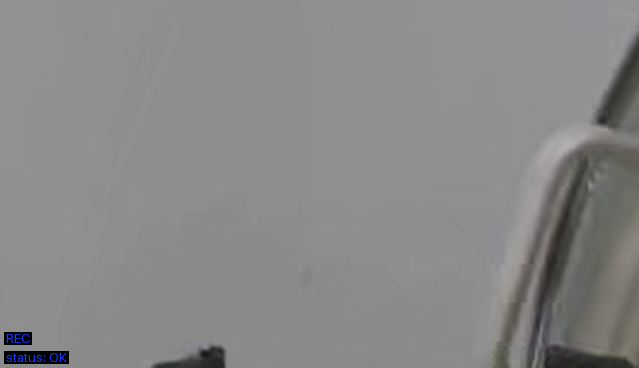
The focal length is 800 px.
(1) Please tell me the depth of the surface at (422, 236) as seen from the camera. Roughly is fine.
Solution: Approximately 56 centimetres.
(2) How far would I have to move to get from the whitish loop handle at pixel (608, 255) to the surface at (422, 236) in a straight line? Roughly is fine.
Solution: Approximately 22 centimetres.
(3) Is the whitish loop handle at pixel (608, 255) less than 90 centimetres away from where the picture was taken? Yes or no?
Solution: Yes.
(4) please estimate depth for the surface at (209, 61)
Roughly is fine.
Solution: Approximately 55 centimetres.
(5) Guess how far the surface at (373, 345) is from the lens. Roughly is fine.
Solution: Approximately 57 centimetres.
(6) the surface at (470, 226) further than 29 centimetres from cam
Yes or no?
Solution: Yes.
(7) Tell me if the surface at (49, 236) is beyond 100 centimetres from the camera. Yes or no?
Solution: No.
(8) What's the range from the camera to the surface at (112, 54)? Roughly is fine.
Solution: Approximately 55 centimetres.
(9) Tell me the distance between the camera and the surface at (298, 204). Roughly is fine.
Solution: Approximately 56 centimetres.
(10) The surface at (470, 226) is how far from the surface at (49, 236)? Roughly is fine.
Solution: Approximately 29 centimetres.
